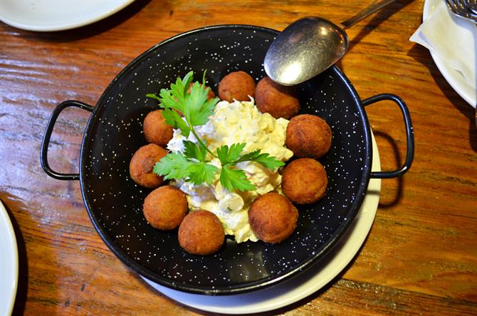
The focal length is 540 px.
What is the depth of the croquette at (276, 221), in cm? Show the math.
Edge pixels: (273, 192), (273, 243)
Actual size ~ 4.1 cm
Apparent size = 243 - 192 = 51 px
Distance = focal length * actual size / apparent size = 540 * 4.1 / 51 = 43.4 cm
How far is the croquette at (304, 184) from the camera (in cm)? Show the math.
Edge pixels: (281, 181), (328, 181)
Actual size ~ 3.8 cm
Apparent size = 328 - 281 = 47 px
Distance = focal length * actual size / apparent size = 540 * 3.8 / 47 = 43.7 cm
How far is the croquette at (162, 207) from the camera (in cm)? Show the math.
Edge pixels: (142, 207), (188, 207)
Actual size ~ 3.8 cm
Apparent size = 188 - 142 = 46 px
Distance = focal length * actual size / apparent size = 540 * 3.8 / 46 = 44.6 cm
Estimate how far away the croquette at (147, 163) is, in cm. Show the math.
Edge pixels: (149, 143), (149, 188)
Actual size ~ 3.9 cm
Apparent size = 188 - 143 = 45 px
Distance = focal length * actual size / apparent size = 540 * 3.9 / 45 = 46.8 cm
